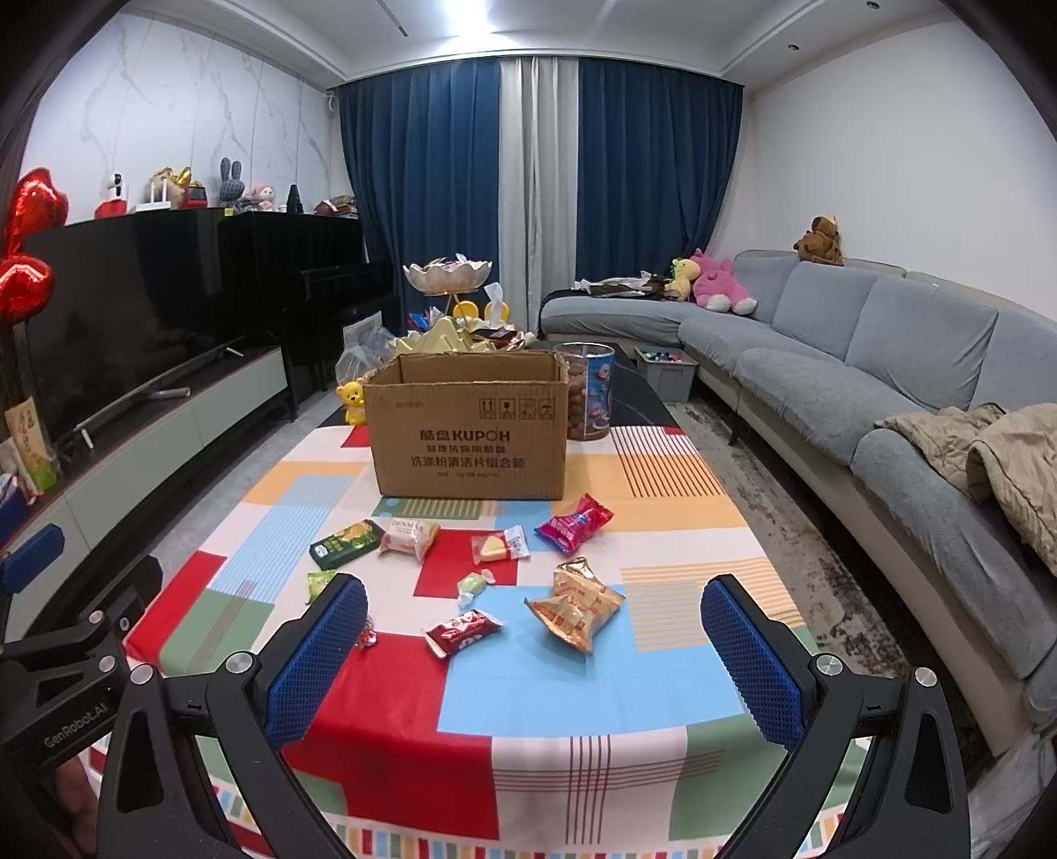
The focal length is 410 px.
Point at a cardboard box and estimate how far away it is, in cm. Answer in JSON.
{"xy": [460, 425], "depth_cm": 44.4}
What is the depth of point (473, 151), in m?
2.24
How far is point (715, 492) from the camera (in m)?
0.51
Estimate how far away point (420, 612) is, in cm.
33.6
